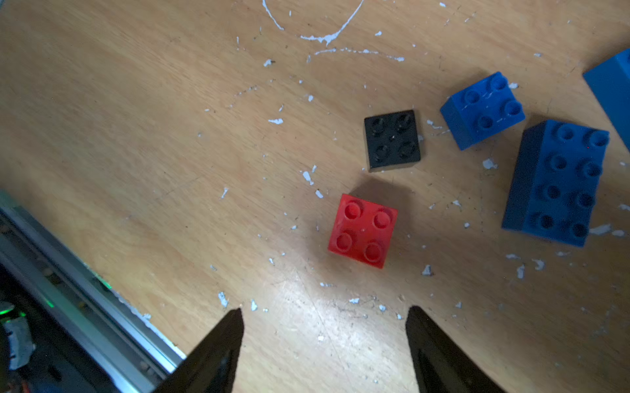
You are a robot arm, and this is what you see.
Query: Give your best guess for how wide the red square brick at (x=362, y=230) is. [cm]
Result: Close to 3.1 cm.
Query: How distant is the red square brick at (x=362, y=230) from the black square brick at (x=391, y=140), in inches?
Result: roughly 2.3 in
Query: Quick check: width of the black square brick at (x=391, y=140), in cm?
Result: Somewhere near 3.2 cm.
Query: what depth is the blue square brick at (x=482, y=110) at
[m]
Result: I'd estimate 0.134 m.
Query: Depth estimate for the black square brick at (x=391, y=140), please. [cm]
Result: 13.8 cm from the camera.
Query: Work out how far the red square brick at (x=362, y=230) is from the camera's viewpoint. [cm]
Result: Depth: 12.0 cm.
